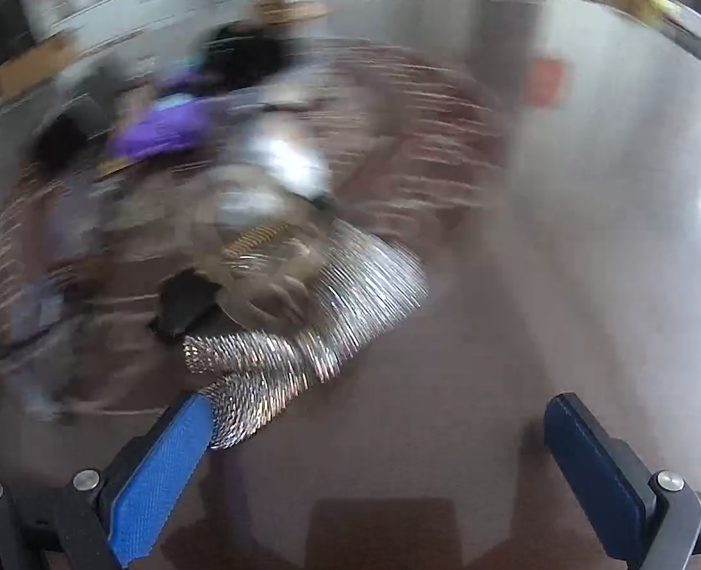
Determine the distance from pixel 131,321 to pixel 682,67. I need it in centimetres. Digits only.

62.8

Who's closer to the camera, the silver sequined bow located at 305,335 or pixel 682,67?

silver sequined bow located at 305,335

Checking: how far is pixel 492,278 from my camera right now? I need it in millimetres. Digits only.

151

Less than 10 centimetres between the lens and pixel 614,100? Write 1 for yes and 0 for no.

0

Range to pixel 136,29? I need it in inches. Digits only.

82.4

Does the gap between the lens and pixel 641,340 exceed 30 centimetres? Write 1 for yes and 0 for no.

0

